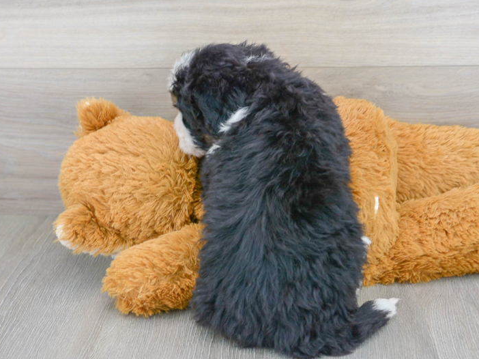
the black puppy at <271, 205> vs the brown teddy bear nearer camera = The black puppy
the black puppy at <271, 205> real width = 0.134 metres
